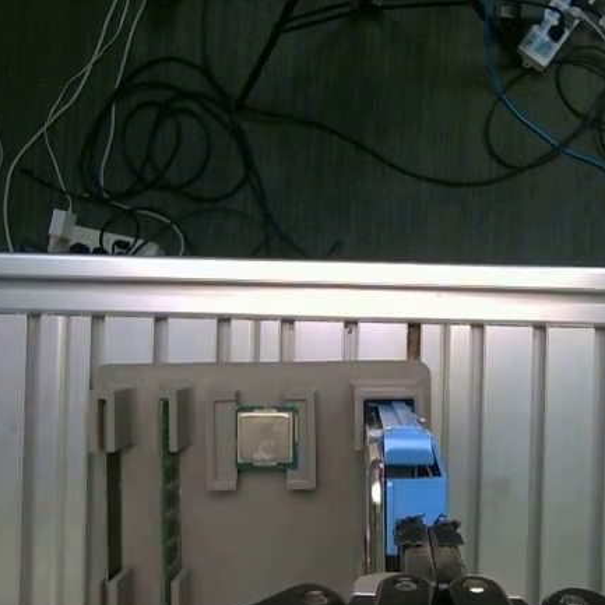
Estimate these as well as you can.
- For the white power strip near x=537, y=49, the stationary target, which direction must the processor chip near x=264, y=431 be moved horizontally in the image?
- Right.
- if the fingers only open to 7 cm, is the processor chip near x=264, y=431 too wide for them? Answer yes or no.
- No.
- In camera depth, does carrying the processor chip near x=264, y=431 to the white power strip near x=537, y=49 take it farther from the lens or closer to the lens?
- Farther.
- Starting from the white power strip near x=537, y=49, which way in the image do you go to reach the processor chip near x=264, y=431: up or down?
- Down.
